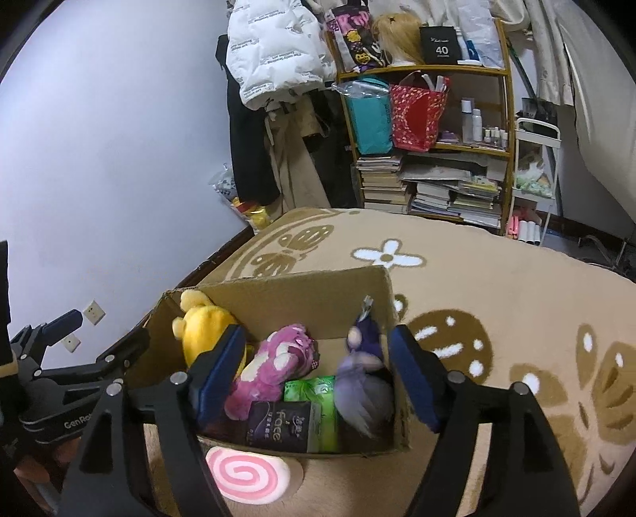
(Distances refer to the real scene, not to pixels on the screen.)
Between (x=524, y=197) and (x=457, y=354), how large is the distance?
2.785 feet

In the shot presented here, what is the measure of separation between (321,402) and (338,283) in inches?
4.22

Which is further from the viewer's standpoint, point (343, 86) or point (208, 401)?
point (343, 86)

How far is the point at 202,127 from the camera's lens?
0.952 m

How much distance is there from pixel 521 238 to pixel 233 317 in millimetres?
1111

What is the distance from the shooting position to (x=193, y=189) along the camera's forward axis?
1032mm

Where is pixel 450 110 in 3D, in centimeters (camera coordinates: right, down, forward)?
(57.0, -65.4, 78.3)

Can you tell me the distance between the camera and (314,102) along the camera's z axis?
37.06 inches

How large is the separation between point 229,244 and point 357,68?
3.530 ft

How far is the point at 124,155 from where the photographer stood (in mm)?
715

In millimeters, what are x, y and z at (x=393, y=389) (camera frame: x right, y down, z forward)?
(62, 103, 176)

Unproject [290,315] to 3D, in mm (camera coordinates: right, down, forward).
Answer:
(-28, 53, 248)

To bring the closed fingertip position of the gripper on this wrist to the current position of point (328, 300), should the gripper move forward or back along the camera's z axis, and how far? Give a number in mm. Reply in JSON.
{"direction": "forward", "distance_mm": 98}

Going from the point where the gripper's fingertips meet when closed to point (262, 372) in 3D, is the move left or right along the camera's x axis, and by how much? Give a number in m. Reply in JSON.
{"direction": "left", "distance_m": 0.053}

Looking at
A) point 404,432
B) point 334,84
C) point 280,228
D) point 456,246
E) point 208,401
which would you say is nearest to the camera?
point 208,401

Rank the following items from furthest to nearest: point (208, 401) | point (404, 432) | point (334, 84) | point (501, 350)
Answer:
point (334, 84), point (501, 350), point (404, 432), point (208, 401)

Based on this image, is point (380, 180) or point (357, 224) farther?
point (380, 180)

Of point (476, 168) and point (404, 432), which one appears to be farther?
point (476, 168)

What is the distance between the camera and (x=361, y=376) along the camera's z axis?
0.172 metres

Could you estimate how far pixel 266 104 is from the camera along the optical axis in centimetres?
75.1

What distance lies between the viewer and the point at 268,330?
0.892 ft

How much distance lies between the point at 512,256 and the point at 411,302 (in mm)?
205

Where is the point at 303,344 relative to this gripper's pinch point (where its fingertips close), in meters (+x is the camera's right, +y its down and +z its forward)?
(-0.015, 0.045, 0.109)

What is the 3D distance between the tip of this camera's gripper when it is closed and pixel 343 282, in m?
0.085

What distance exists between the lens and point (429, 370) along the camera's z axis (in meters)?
0.074

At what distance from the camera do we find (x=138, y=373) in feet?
0.592

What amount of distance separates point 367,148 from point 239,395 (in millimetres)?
980
